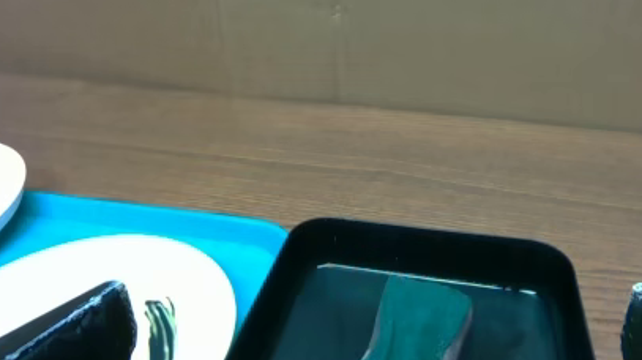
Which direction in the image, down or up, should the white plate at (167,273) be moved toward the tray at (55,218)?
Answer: up
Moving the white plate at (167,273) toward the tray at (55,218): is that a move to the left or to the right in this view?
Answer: left
